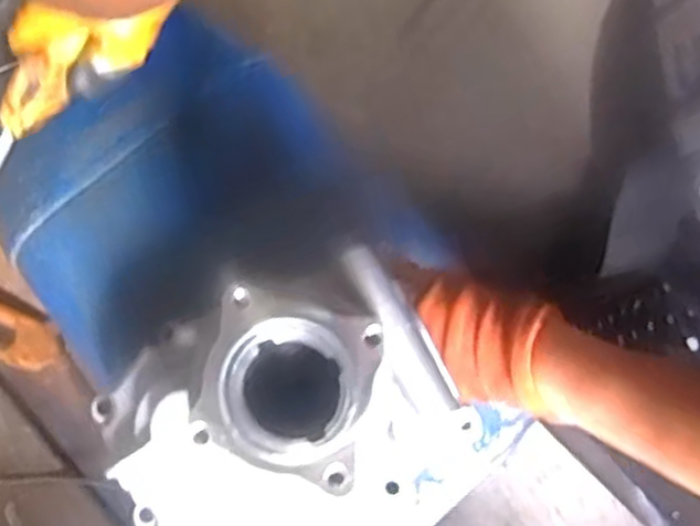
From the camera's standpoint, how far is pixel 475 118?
1.51 metres

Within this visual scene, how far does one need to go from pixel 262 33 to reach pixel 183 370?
103.8cm

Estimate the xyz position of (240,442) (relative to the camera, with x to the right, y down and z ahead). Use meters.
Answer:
(-0.055, 0.088, 0.397)

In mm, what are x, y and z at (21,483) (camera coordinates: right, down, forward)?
(-327, 220, 786)

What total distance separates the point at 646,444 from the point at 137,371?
29.9cm

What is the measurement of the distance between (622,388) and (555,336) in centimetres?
5.0

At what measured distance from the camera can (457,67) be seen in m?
1.51

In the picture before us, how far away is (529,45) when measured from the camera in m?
1.51

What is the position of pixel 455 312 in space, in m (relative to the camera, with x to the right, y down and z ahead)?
(0.063, 0.029, 0.492)

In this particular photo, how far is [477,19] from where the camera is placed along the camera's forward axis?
4.921 ft

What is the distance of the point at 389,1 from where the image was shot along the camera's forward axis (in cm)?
147.2

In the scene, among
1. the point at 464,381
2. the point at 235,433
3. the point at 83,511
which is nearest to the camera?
the point at 235,433

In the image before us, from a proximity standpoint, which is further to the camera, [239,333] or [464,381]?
[464,381]

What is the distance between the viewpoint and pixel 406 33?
1.49m

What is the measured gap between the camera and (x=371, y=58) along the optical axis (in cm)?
148.1

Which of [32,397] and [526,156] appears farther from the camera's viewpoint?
[526,156]

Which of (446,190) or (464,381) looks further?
(446,190)

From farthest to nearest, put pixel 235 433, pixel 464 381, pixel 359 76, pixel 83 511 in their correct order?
pixel 359 76 > pixel 83 511 > pixel 464 381 > pixel 235 433

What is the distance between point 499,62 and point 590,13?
0.19m

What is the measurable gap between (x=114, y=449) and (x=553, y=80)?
122.3 cm

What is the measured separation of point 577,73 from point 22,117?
1.25 metres

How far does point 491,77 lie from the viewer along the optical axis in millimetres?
1511

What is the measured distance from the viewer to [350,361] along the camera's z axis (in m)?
0.41
